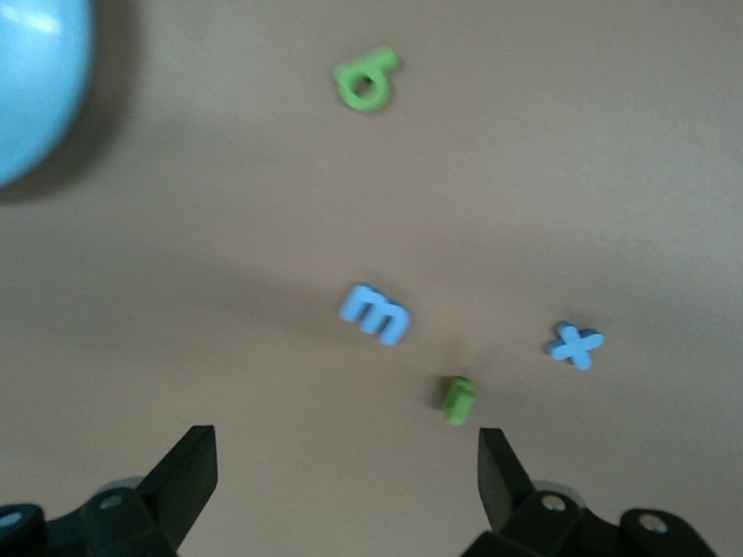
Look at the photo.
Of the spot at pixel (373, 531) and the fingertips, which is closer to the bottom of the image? The spot at pixel (373, 531).
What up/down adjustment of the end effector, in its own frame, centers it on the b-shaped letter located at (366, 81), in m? Up 0.162 meters.
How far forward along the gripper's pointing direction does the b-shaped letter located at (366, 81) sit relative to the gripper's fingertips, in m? 0.086 meters.
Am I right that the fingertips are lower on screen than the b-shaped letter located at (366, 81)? Yes.
